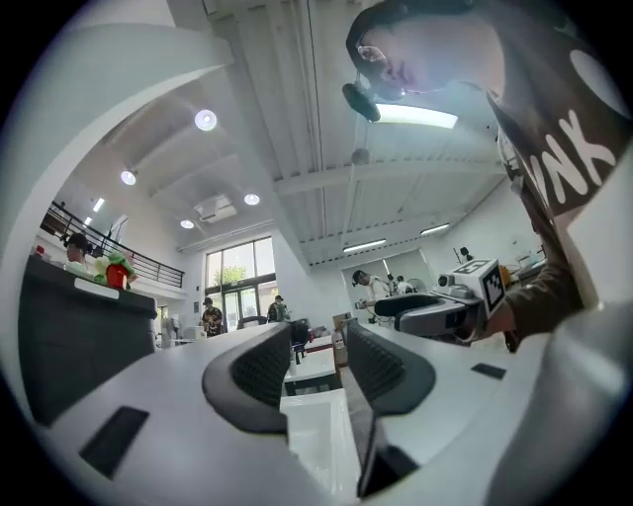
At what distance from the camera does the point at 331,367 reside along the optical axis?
39.41 inches

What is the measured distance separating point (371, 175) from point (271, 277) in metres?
4.636

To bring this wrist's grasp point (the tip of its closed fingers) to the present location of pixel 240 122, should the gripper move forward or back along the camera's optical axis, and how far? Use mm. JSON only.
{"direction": "forward", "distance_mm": 792}

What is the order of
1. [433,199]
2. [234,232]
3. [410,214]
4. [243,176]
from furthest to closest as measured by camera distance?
[234,232], [243,176], [410,214], [433,199]

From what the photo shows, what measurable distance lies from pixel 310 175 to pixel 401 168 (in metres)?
1.347

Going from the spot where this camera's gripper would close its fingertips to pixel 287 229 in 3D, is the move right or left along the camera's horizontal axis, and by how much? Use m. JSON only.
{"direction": "left", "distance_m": 0.536}

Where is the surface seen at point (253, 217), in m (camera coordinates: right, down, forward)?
(-2.544, -1.288, 5.582)

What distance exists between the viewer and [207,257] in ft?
18.116

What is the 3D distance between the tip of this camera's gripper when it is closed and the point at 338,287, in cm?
513.6

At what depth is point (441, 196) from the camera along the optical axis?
301.2 centimetres

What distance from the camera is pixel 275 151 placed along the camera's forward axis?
4.814 ft

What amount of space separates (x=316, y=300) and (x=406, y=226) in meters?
3.669

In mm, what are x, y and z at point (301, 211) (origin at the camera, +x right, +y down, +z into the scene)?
(-295, -678, 2574)

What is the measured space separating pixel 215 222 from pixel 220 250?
1196 mm

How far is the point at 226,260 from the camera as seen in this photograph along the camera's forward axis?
216.21 inches

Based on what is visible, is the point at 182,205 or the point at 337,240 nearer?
the point at 337,240

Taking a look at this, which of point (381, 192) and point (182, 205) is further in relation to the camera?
point (182, 205)

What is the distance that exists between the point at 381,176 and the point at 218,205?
5264 mm

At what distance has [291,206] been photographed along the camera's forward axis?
2.350 m

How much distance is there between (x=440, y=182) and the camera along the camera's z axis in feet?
8.215

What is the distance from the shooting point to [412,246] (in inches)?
217.09

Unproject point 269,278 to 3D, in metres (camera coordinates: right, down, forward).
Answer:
(-1.762, 1.021, 5.245)

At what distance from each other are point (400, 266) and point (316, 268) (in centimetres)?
319.2

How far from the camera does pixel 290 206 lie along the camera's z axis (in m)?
2.346

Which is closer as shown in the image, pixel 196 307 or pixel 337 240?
pixel 337 240

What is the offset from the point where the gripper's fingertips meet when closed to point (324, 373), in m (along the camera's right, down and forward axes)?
(0.045, 0.882, 0.835)

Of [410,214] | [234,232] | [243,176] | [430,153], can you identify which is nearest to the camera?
[430,153]
